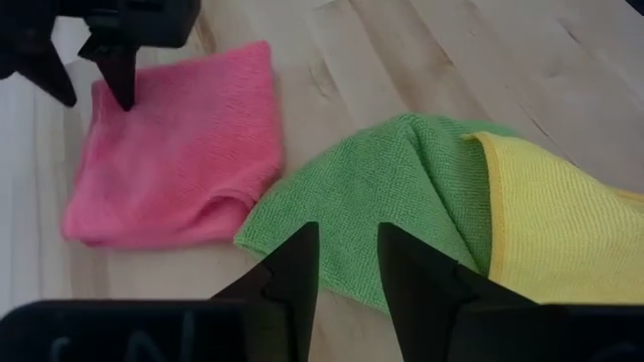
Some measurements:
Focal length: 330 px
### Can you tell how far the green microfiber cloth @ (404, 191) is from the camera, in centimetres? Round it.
19 cm

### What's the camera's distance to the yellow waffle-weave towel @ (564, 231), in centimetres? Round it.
15 cm

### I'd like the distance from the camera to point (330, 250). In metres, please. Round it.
0.20 m

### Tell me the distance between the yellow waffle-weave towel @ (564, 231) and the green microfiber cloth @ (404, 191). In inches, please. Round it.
3 in

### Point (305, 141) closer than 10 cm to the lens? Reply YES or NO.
NO

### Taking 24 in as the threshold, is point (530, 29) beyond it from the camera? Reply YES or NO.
NO

